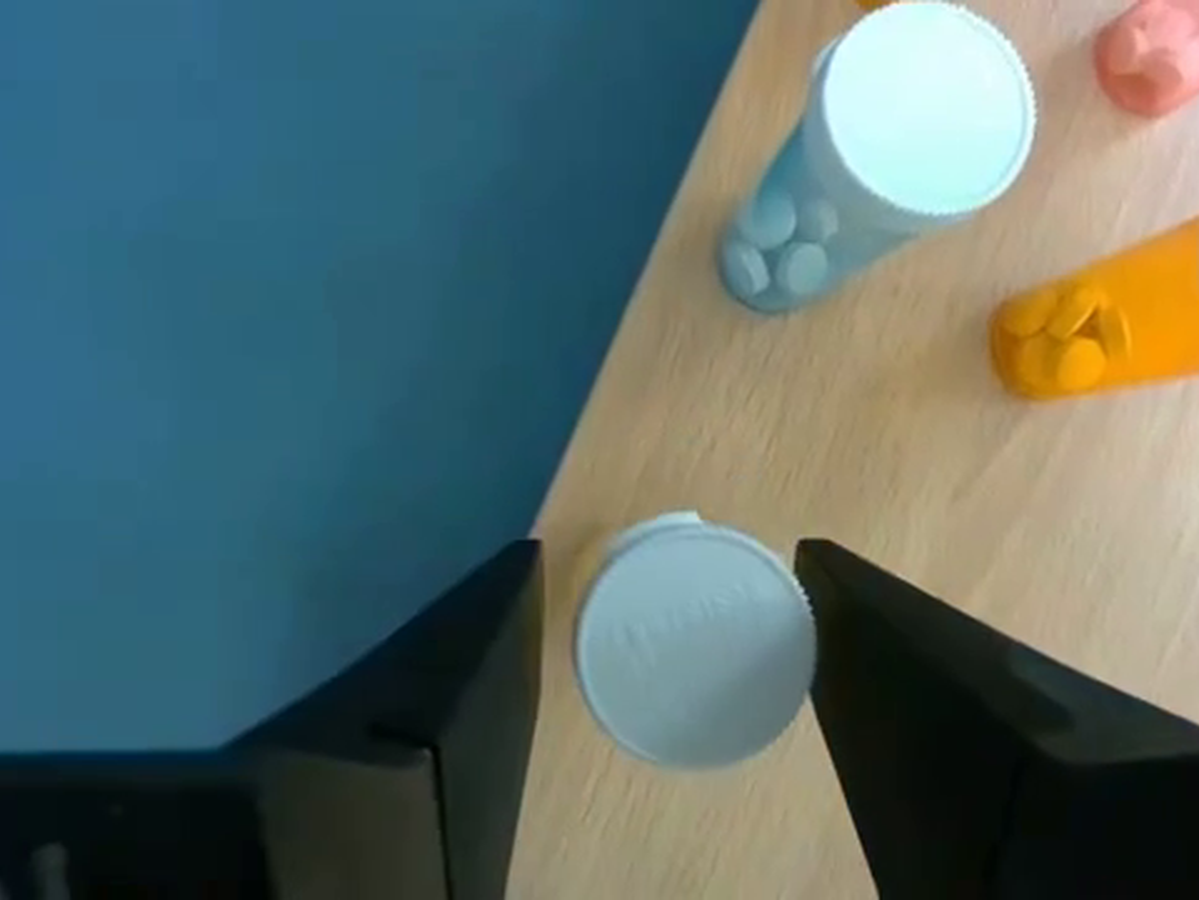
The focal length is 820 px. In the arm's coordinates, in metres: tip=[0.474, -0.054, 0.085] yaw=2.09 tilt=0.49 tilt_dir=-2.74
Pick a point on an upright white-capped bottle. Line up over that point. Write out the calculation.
Upright white-capped bottle: pixel (693, 643)
Spot straight below the gripper: (690, 585)
Error right in the picture ≈ -0.003 m
Error up in the picture ≈ -0.005 m
Picture right, in the arm's axes = (cos(yaw), sin(yaw)) = (cos(2.09), sin(2.09)) = (-0.496, 0.868)
Picture up, in the arm's axes = (-sin(yaw), cos(yaw)) = (-0.868, -0.496)
Move = error right × picture right + error up × picture up = -0.003 × (-0.496, 0.868) + (-0.005) × (-0.868, -0.496) = (0.006, 0.000) m
Target = tip + move = (0.474, -0.054) + (0.006, 0.000) = (0.480, -0.054) m
Distance to move = √(0.006² + 0.000²) = 0.006 m
Lined up to begin with (within 0.02 m)? 0.006 < 0.02, so yes
